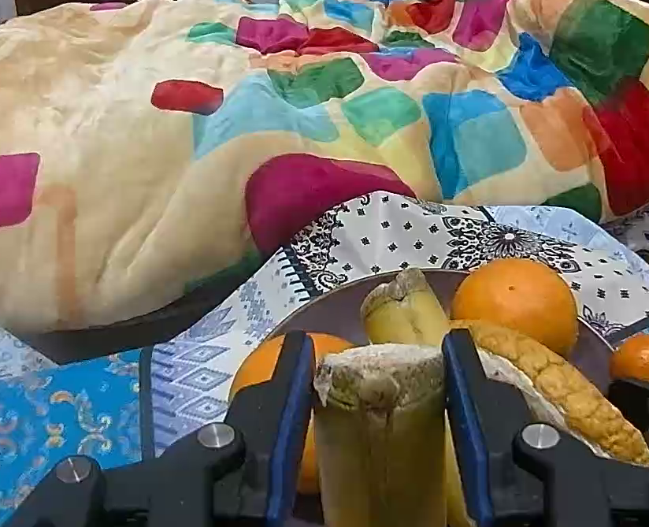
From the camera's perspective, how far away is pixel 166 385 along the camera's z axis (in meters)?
0.24

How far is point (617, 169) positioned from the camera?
488mm

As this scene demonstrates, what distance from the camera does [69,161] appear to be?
426 millimetres

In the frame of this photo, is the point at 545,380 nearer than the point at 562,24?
Yes

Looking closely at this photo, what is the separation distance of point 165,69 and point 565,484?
652mm

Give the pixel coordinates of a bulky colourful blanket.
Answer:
[299,124]

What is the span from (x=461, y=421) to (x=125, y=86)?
1.889ft

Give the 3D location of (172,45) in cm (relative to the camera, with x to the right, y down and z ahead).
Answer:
(-23.7, -32.1, 65.4)

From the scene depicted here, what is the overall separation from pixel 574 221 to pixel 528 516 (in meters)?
0.48

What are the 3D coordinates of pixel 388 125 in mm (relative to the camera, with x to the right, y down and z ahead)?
(66, -144, 490)

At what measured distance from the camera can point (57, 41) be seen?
58.5 cm

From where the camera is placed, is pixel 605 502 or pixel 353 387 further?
pixel 353 387

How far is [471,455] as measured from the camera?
3.15 inches

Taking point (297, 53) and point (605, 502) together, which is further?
point (297, 53)

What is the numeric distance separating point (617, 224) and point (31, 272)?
662 millimetres

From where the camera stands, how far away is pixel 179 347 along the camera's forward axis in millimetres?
265

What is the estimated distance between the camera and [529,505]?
0.215 feet

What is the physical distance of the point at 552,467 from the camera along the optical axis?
6.9cm
